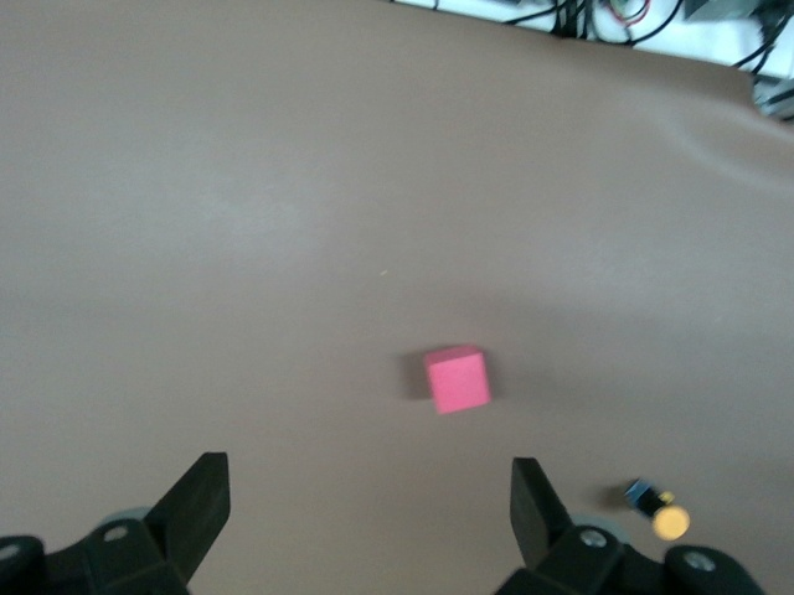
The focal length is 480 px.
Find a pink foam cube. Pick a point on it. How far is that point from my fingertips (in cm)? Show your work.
Where the fingertips would meet: pixel (370, 484), depth ≈ 16.4 cm
Pink foam cube: pixel (455, 371), depth ≈ 54.8 cm
Forward = object depth - fingertip depth = 54.8 - 16.4 = 38.4 cm
Right of the fingertips ≈ 7.3 cm
Down from the fingertips ≈ 1.6 cm
Distance = √(forward² + right² + down²) = √(38.4² + 7.3² + 1.6²) = 39.1 cm
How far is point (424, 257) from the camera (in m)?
0.593
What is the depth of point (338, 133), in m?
0.576
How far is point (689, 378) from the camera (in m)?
0.622
